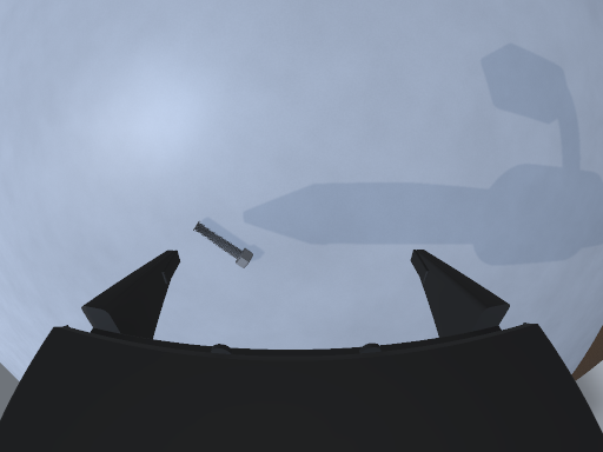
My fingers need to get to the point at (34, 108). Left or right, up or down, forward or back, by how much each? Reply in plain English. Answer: About 0.170 meters to the left, 0.080 meters up and 0.042 meters forward.
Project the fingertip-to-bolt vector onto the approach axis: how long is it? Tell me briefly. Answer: Roughly 0.027 meters ahead of the tips.
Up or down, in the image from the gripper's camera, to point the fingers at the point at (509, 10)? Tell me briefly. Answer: Needs to go up.
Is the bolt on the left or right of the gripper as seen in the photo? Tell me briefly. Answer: Left for the bolt.
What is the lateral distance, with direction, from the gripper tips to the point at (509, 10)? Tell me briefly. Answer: Looks like 0.110 meters to the right.
